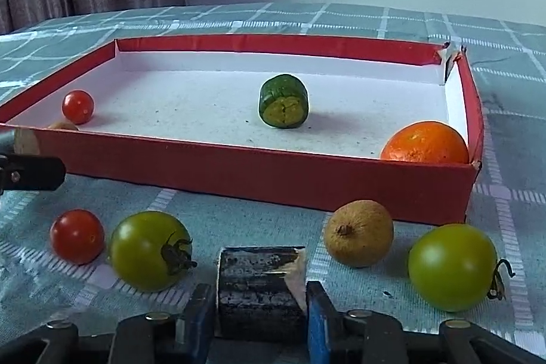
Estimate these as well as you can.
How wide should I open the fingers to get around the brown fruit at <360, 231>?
2.9 cm
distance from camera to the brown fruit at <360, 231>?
17.6 cm
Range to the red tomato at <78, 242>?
19.2 cm
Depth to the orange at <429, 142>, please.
19.9 cm
